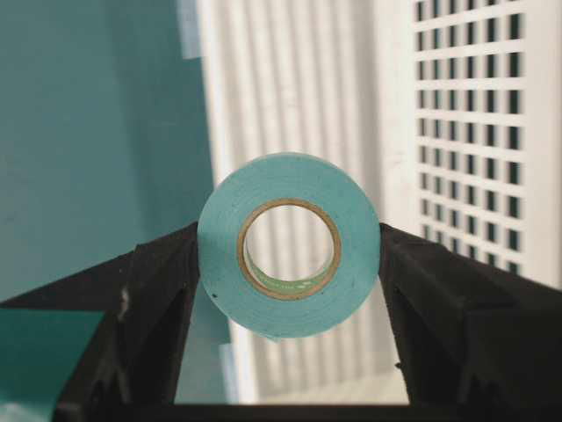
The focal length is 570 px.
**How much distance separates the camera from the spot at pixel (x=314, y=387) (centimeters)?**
Depth: 37.4 centimeters.

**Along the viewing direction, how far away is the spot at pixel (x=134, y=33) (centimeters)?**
Depth: 30.6 centimeters.

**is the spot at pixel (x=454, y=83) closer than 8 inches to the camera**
no

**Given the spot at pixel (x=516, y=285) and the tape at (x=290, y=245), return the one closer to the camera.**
It looks like the spot at pixel (x=516, y=285) is nearer.

